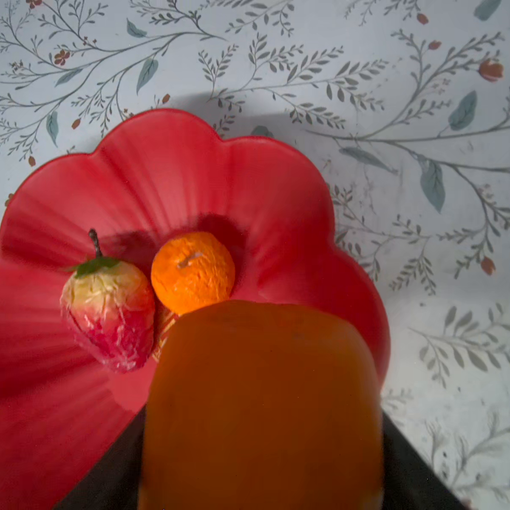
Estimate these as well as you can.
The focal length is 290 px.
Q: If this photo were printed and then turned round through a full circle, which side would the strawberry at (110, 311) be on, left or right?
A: Left.
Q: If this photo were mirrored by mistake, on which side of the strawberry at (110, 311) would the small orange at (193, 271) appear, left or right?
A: Left.
